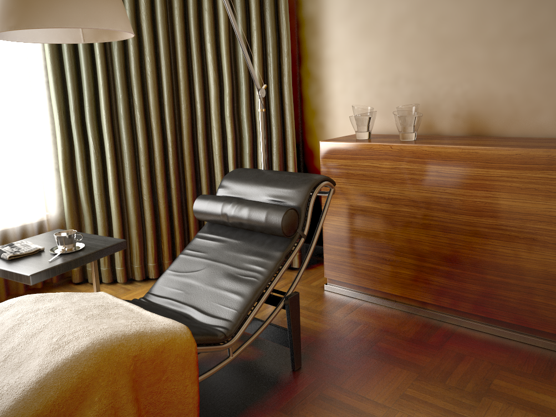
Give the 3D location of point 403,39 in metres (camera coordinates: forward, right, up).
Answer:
(2.76, 0.73, 0.98)

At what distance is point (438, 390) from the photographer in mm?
1994

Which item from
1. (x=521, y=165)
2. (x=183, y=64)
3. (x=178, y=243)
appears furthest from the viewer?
(x=178, y=243)

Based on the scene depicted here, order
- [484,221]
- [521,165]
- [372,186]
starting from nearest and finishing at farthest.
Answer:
[521,165], [484,221], [372,186]

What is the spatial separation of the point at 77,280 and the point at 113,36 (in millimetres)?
1932

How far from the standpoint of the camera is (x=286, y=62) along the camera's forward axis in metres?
3.03

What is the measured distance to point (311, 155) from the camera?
3353 millimetres

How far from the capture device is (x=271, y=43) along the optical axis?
2996mm

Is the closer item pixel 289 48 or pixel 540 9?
pixel 540 9

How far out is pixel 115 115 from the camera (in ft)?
10.0

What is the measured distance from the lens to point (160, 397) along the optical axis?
160 centimetres

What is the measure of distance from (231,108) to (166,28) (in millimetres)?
630

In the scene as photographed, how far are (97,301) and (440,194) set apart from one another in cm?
160

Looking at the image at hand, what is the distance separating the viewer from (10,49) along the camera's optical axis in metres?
2.78

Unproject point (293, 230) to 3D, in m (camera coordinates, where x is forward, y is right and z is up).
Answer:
(2.10, 0.07, -0.09)

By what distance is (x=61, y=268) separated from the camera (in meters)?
2.09

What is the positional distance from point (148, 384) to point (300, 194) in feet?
3.25

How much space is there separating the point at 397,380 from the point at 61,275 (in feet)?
7.38

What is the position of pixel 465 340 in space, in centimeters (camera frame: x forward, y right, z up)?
(235, 87, -61)

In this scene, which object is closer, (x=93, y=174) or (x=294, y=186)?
(x=294, y=186)

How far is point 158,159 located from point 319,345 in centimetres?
153

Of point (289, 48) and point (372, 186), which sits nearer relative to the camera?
point (372, 186)

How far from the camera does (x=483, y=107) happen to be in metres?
2.57
